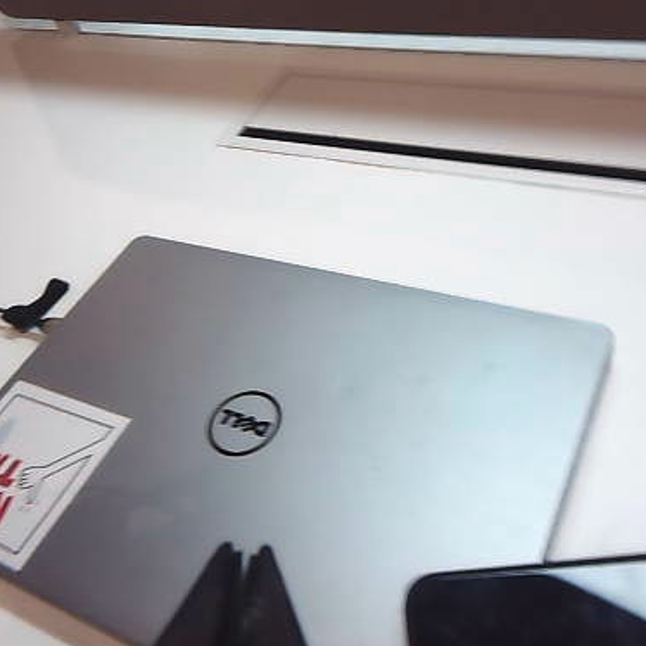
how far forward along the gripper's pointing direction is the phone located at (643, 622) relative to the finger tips 5.1 inches
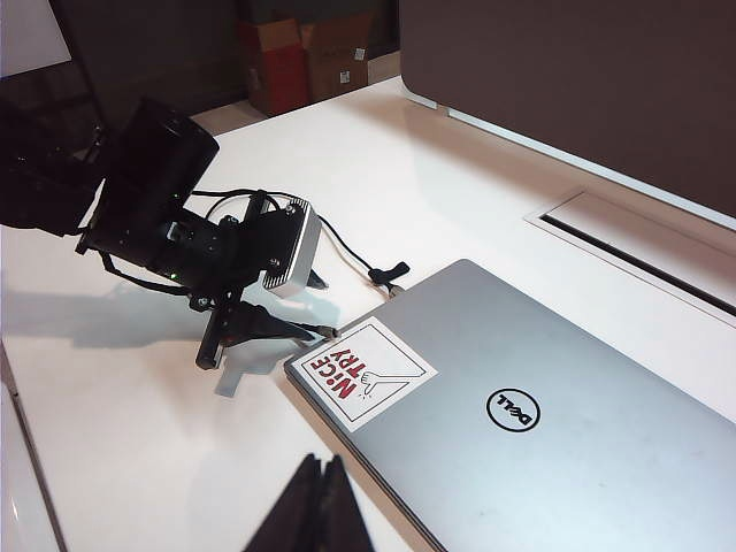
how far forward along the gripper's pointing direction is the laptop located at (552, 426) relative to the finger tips 8.6 inches
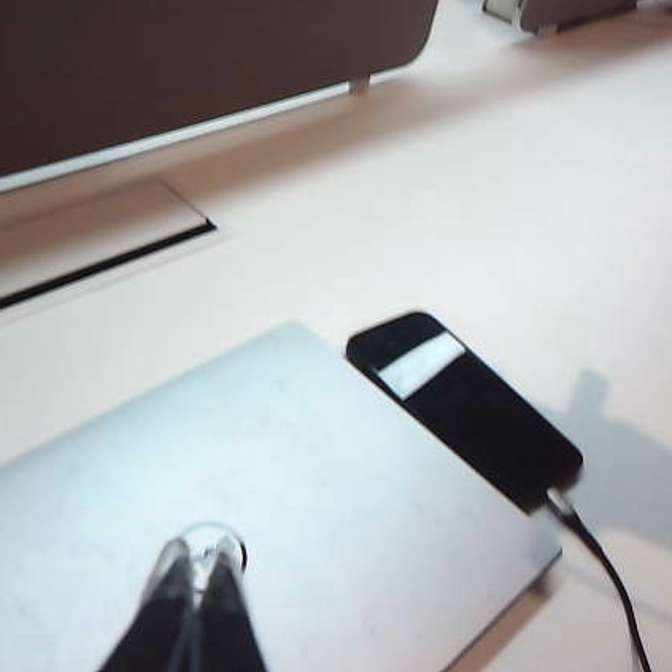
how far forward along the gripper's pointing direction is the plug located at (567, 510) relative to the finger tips 10.1 inches
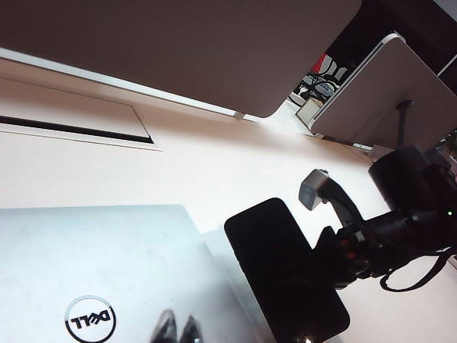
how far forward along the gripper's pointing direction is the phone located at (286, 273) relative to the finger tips 8.8 inches
